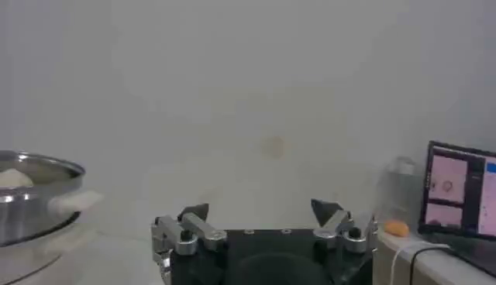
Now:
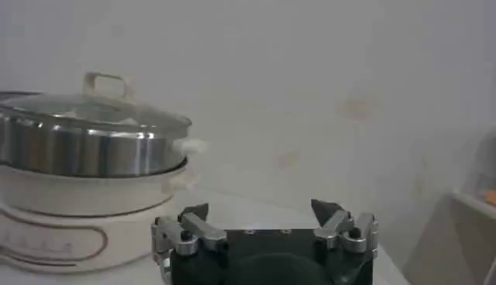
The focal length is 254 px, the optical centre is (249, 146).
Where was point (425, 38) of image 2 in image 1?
[328, 85]
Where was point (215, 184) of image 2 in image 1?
[133, 230]
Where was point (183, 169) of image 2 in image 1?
[71, 226]
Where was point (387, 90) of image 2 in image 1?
[300, 131]
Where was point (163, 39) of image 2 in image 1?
[75, 79]
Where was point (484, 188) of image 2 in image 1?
[388, 217]
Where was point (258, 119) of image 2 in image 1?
[178, 160]
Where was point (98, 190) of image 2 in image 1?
out of view
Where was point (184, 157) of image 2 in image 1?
[74, 212]
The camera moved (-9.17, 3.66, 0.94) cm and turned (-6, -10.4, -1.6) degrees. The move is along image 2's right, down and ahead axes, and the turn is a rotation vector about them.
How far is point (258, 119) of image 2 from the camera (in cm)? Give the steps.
In image 1: (178, 160)
Lens distortion: small
Corrected for the turn = (178, 160) rotated by (6, 10.4, 1.6) degrees = (226, 132)
Shift in x = 226 - 258 = -32 px
Pixels from centre = 226 - 249 = -23 px
Depth = (focal length · move right - pixels from centre · move ahead) / shift = (254 · (-9.17) - (-23) · 0.94) / (-32) = (-2329.18 - (-21.62)) / (-32) = -2307.56 / (-32) = 72.1 cm
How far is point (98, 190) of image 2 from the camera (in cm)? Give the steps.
In image 1: out of view, so can't triangulate
Depth ≈ 33.0 cm
